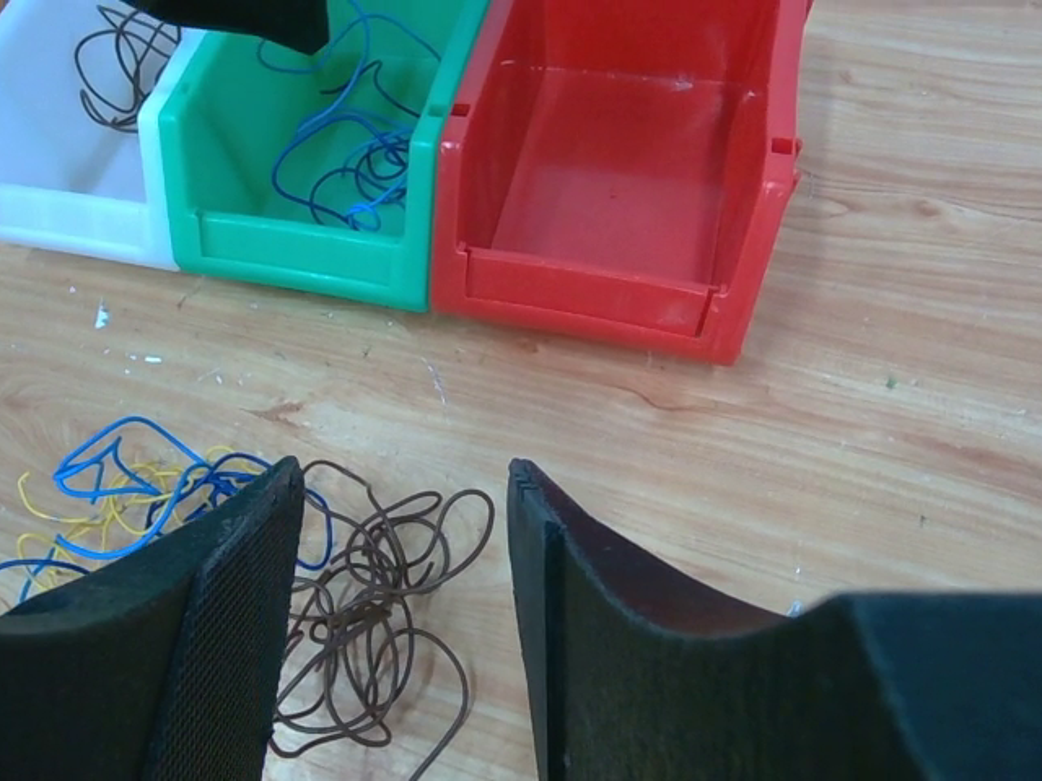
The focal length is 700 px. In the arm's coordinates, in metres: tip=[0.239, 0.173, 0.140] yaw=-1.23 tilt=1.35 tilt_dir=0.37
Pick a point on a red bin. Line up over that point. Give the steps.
Red bin: at (621, 145)
Where the gripper would land: (474, 596)
Error right in the image ≈ 0.079 m
Error up in the image ≈ 0.211 m
Image right, in the arm's axes = (cos(yaw), sin(yaw)) = (cos(-1.23), sin(-1.23)) = (0.334, -0.942)
Image up, in the arm's axes = (-sin(yaw), cos(yaw)) = (0.942, 0.334)
Move = error right × image right + error up × image up = 0.079 × (0.334, -0.942) + 0.211 × (0.942, 0.334) = (0.225, -0.004) m
New position = tip + move = (0.239, 0.173) + (0.225, -0.004) = (0.464, 0.169) m
Distance to move = √(0.225² + (-0.004)²) = 0.225 m
Lined up before the move (within 0.02 m)? 0.225 ≥ 0.02, so no
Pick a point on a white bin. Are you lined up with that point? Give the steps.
White bin: at (54, 196)
Where the gripper would land: (474, 596)
Error right in the image ≈ -0.188 m
Error up in the image ≈ 0.180 m
Image right, in the arm's axes = (cos(yaw), sin(yaw)) = (cos(-1.23), sin(-1.23)) = (0.334, -0.942)
Image up, in the arm's axes = (-sin(yaw), cos(yaw)) = (0.942, 0.334)
Move = error right × image right + error up × image up = -0.188 × (0.334, -0.942) + 0.180 × (0.942, 0.334) = (0.107, 0.237) m
New position = tip + move = (0.239, 0.173) + (0.107, 0.237) = (0.346, 0.410) m
Distance to move = √(0.107² + 0.237²) = 0.260 m
Lined up (within 0.02 m)? 0.260 ≥ 0.02, so no
